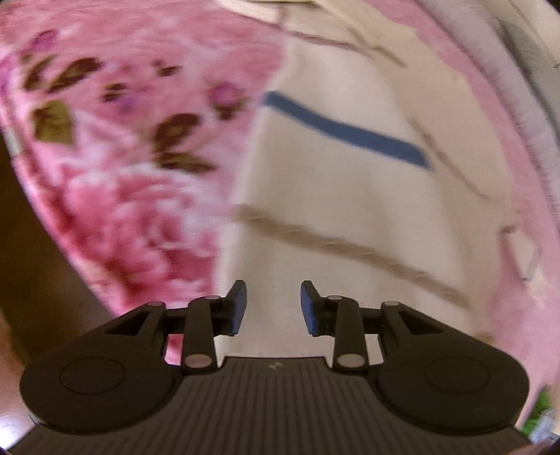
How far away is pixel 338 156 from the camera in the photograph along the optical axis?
20.0 centimetres

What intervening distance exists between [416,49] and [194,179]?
376mm

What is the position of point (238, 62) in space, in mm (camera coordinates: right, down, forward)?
(-30, -137, 186)

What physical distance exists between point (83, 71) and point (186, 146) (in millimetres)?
119

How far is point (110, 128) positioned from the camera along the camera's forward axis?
0.465ft

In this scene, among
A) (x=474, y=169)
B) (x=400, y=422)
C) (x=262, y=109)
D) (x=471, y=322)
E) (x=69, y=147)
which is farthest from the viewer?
(x=474, y=169)

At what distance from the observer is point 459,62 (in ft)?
1.086

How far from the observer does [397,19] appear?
0.975 ft

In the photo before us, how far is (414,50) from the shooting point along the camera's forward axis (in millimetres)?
284

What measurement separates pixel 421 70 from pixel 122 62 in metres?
0.353

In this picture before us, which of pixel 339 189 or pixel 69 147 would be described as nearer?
pixel 69 147

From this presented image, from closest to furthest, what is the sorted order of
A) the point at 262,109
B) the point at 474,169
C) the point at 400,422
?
the point at 400,422
the point at 262,109
the point at 474,169

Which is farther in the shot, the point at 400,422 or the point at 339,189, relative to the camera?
the point at 339,189

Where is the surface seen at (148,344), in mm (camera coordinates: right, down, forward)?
(-37, 33, 66)

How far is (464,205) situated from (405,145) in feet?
0.340

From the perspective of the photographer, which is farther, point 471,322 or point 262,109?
point 471,322

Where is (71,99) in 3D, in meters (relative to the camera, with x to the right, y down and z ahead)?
(-0.147, -0.095, 0.133)

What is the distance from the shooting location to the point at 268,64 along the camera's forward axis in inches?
7.68

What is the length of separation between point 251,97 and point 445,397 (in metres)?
0.205

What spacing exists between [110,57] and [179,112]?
9.0 centimetres

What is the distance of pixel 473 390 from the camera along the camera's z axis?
4.2 centimetres

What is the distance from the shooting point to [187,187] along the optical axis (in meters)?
0.156

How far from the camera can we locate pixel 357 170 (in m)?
0.203
